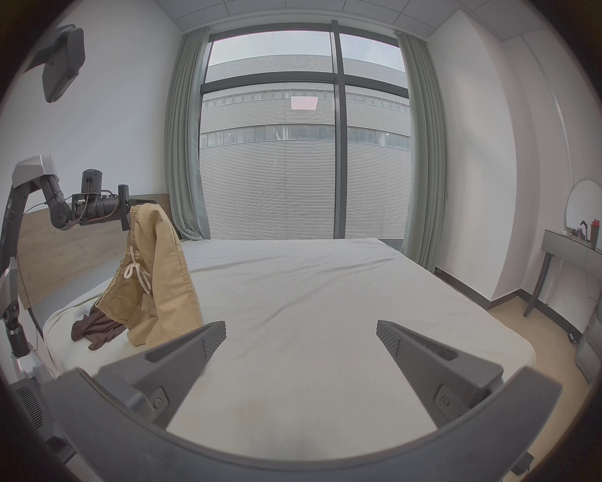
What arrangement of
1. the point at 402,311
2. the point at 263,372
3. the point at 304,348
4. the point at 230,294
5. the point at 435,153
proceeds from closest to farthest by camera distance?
the point at 263,372
the point at 304,348
the point at 402,311
the point at 230,294
the point at 435,153

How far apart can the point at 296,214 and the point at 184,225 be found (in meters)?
1.087

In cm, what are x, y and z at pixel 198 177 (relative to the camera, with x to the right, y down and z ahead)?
(-95.3, -59.3, 130.2)

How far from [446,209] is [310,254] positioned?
1.503 meters

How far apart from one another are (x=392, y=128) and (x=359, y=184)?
697 mm

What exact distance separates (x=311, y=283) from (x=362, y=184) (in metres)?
1.129

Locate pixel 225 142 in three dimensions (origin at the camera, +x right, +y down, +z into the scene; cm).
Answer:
(-72.2, -94.7, 132.7)

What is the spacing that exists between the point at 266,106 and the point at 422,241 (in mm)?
2030

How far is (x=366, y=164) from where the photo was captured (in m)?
1.369

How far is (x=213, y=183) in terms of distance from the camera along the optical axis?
1.417m

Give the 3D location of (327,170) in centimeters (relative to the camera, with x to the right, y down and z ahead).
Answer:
(26.2, -68.0, 147.9)

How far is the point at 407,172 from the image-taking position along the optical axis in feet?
4.512

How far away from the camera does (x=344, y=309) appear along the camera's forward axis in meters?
0.540

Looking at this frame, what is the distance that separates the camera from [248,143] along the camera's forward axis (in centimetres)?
135.5

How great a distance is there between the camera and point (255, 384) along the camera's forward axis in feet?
0.922

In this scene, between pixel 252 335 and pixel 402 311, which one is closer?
pixel 252 335

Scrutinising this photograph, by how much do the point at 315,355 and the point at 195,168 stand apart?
1.650 meters

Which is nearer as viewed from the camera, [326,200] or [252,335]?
[252,335]

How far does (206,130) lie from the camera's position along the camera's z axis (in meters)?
1.274

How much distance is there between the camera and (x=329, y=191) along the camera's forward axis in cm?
153.1

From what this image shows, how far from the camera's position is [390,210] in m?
1.469

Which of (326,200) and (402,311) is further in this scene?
(326,200)

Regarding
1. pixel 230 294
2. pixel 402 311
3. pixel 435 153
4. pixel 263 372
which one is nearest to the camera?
pixel 263 372
